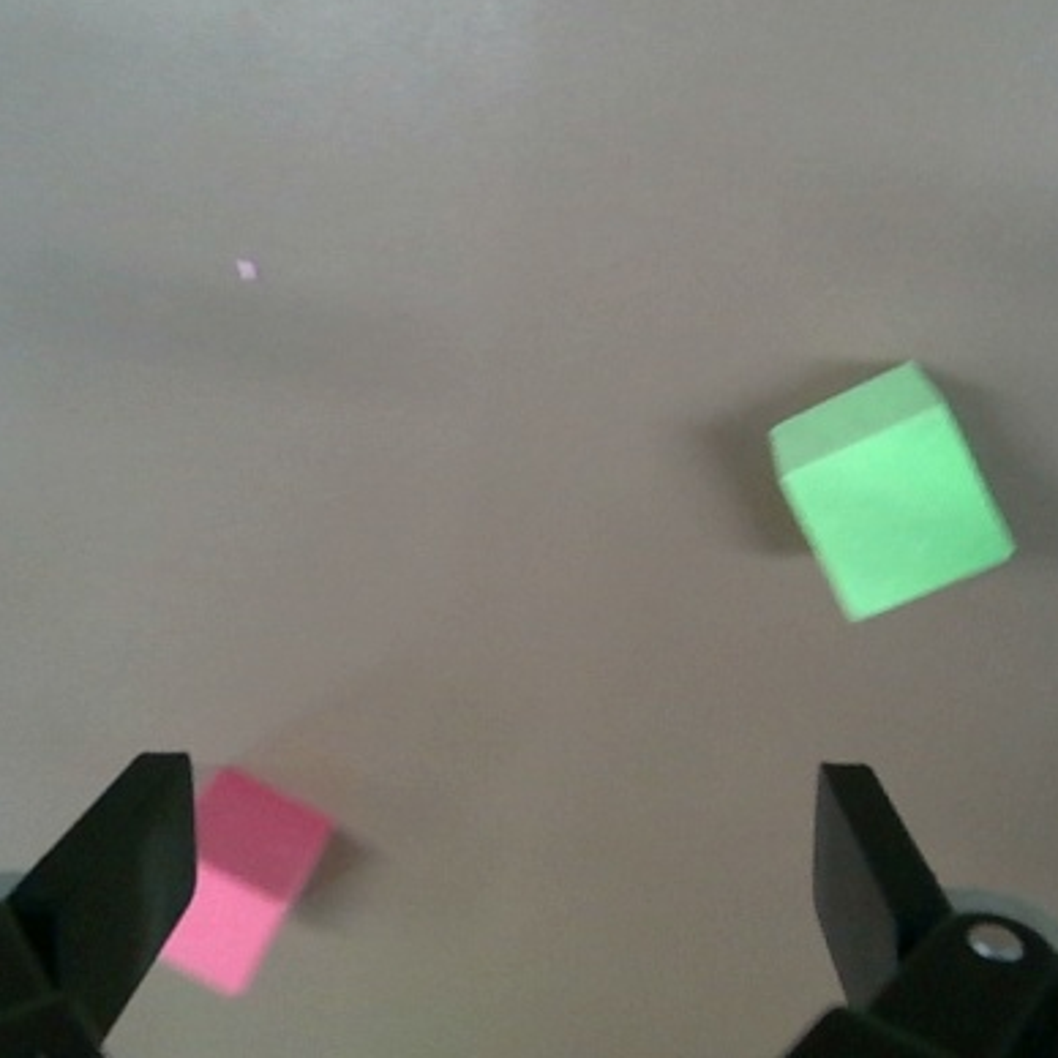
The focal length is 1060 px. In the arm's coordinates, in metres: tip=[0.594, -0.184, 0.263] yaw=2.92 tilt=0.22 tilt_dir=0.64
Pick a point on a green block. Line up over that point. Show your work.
Green block: at (887, 497)
Where the gripper would land: (644, 400)
Offset right in the image: about 0.087 m
Offset up in the image: about -0.017 m
Image right, in the arm's axes = (cos(yaw), sin(yaw)) = (cos(2.92), sin(2.92)) = (-0.976, 0.220)
Image up, in the arm's axes = (-sin(yaw), cos(yaw)) = (-0.220, -0.976)
Move = offset right * image right + offset up * image up = 0.087 * (-0.976, 0.220) + (-0.017) * (-0.220, -0.976) = (-0.081, 0.036) m
New position = tip + move = (0.594, -0.184) + (-0.081, 0.036) = (0.513, -0.148) m
Length of the move = sqrt((-0.081)^2 + 0.036^2) = 0.089 m
Lined up before moving (within 0.02 m)? 0.089 >= 0.02, so no
